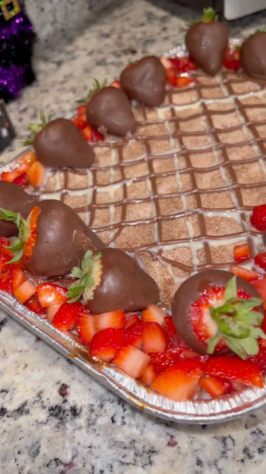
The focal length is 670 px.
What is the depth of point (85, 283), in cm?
32.1
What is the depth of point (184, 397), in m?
0.29
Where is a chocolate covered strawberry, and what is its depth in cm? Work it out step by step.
Pixel: (218, 313)
Endpoints: (177, 290), (265, 338)
Apparent size = sqrt((265 - 177)^2 + (338 - 290)^2) = 100 px
Real size: about 4.4 cm
Depth = focal length * real size / apparent size = 670 * 4.4 / 100 = 29.5 cm
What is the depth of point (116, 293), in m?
0.32
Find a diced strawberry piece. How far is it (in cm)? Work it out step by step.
Pixel: (235, 369)
Endpoints: (206, 362), (261, 377)
Apparent size = sqrt((261 - 206)^2 + (377 - 362)^2) = 57 px
Real size: about 2.5 cm
Depth = focal length * real size / apparent size = 670 * 2.5 / 57 = 29.4 cm
